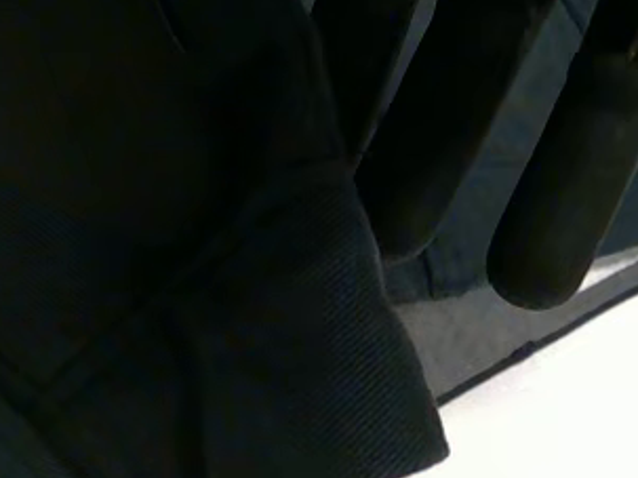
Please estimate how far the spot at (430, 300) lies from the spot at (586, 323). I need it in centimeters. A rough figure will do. 7
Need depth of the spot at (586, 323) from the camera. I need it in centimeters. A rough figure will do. 28
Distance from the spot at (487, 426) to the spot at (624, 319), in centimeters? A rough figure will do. 9
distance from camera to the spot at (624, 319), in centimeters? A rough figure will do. 30
